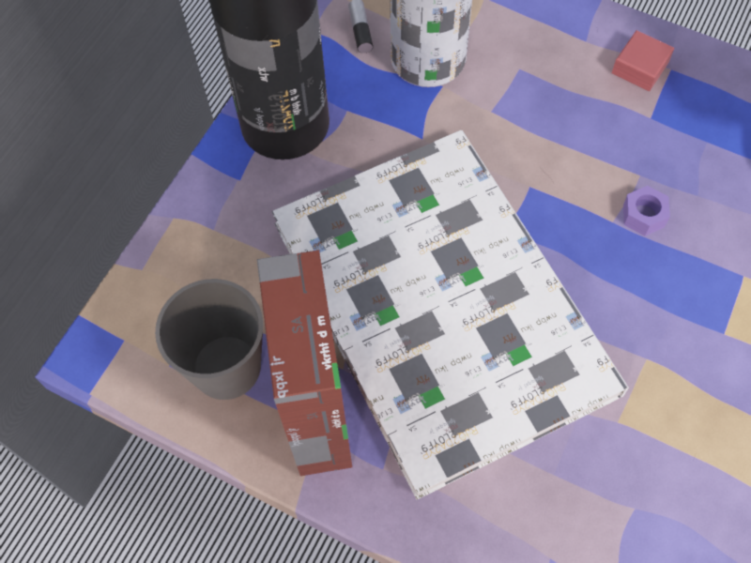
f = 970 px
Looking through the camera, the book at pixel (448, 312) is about 72.2 cm away.
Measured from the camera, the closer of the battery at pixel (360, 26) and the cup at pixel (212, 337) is the cup.
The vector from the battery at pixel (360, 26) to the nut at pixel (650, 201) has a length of 29.2 cm.
